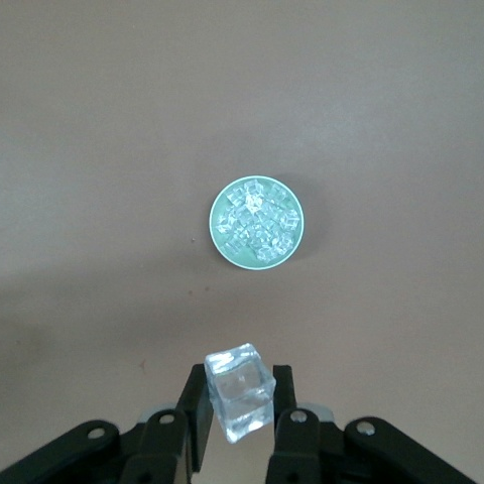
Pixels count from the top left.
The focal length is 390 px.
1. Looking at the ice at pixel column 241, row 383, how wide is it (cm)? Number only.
2.5
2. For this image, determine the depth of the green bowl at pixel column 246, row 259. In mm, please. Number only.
580
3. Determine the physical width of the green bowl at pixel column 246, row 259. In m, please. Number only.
0.135
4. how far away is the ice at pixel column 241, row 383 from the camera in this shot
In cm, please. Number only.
14.6
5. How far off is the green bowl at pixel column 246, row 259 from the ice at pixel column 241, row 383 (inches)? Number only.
17.2
